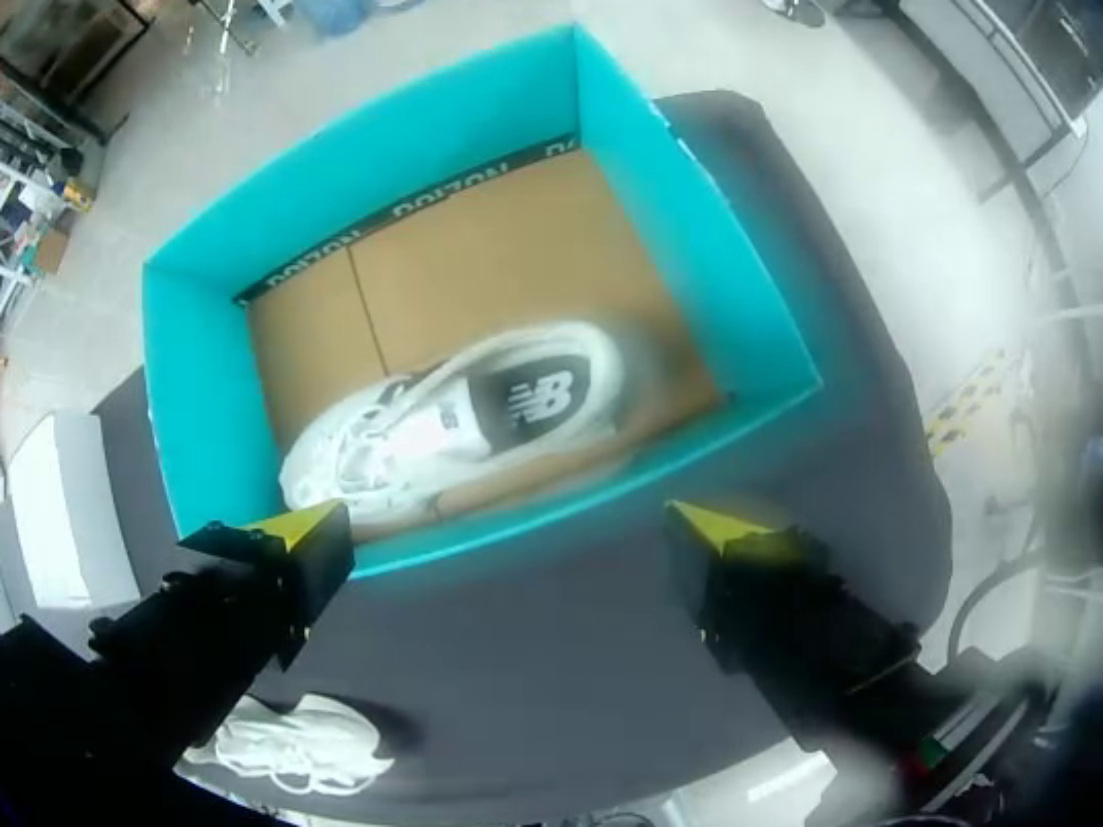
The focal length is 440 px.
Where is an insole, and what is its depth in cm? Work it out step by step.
Position in the image: (521, 402)
Opposite edges: (525, 362), (543, 434)
Apparent size = √((543 − 525)² + (434 − 362)²) = 74 px
Actual size ≈ 5.0 cm
Depth = focal length × actual size ÷ apparent size = 440 × 5.0 ÷ 74 = 29.7 cm
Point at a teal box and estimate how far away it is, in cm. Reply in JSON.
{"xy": [546, 87], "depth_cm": 29.5}
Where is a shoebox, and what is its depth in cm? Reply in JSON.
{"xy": [509, 192], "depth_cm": 38.5}
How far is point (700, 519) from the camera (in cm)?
9.2
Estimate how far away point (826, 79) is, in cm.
113.8
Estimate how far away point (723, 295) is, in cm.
25.4
